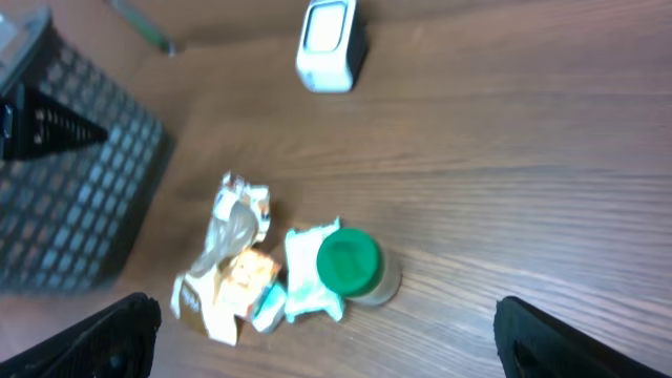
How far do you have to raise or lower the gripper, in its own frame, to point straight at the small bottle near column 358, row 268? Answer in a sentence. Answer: The TCP, moving up or down in gripper coordinates to center on the small bottle near column 358, row 268, needs to go 5.2 inches down.
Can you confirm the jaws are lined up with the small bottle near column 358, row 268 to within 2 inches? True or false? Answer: False.
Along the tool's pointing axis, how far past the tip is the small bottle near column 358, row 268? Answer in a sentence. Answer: To be level with the small bottle near column 358, row 268, the gripper must still advance 7.5 inches.
